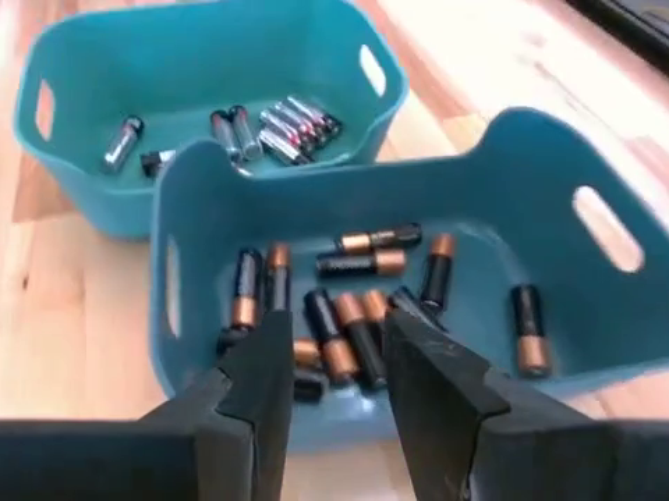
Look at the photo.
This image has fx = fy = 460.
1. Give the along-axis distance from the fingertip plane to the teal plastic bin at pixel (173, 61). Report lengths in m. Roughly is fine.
0.25m
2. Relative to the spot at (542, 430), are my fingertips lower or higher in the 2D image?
higher
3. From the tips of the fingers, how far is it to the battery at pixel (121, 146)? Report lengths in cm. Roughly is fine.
26cm
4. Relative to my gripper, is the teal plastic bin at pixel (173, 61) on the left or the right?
left
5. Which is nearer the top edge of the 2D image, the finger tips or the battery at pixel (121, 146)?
the battery at pixel (121, 146)
